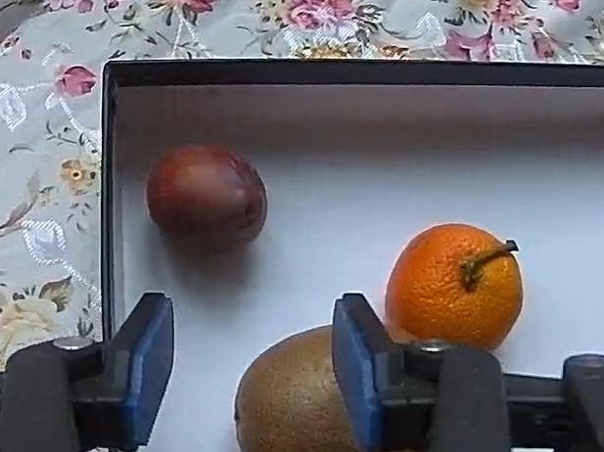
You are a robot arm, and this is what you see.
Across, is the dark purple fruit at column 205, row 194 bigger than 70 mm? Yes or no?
no

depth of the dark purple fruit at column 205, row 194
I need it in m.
The depth is 0.22 m.

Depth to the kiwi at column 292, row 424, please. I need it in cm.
Depth: 17 cm.

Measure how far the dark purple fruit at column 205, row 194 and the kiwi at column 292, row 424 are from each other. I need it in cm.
Approximately 7 cm.

